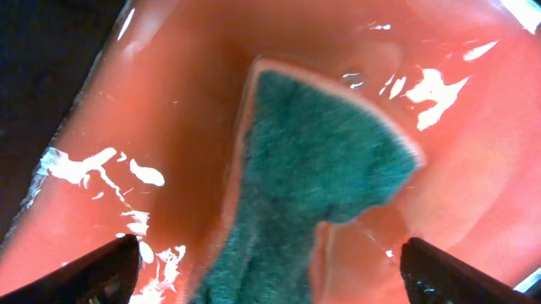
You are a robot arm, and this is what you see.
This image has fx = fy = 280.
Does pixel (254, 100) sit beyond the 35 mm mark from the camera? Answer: Yes
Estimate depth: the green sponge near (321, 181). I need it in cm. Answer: Around 9.0 cm
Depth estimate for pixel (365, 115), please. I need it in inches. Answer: Around 3.4 in
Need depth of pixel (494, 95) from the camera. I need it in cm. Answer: Around 8.6 cm
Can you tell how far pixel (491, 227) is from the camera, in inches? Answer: Around 3.9 in
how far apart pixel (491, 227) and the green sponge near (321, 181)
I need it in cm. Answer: Around 6.8 cm
